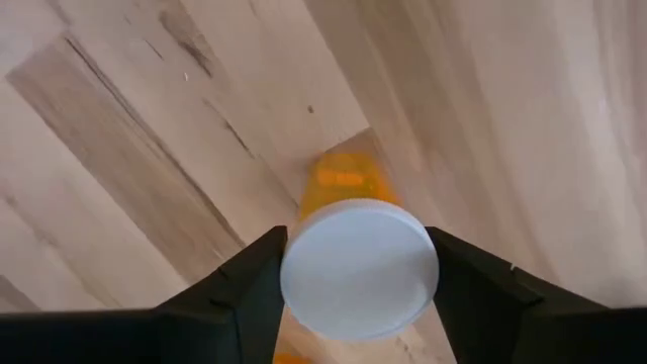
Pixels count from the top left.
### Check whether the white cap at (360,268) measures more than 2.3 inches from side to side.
no

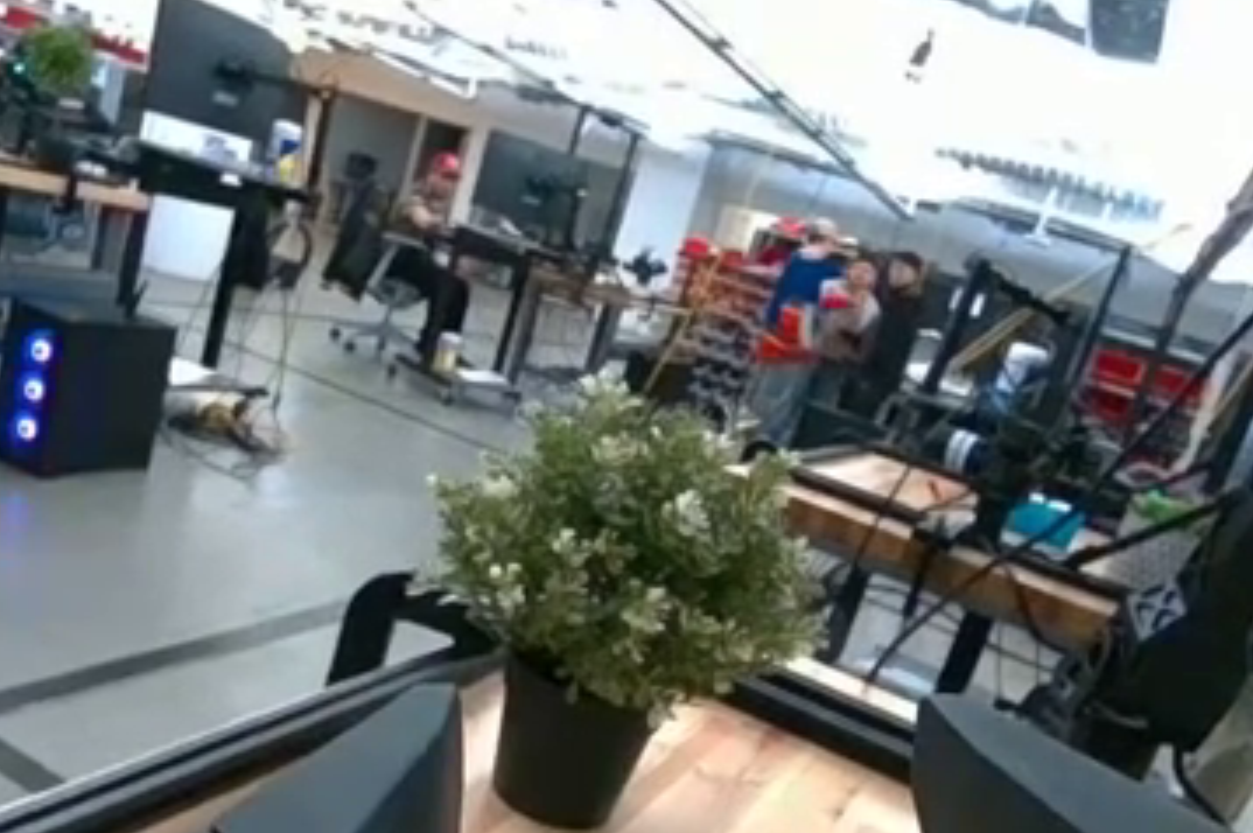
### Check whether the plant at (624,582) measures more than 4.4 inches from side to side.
yes

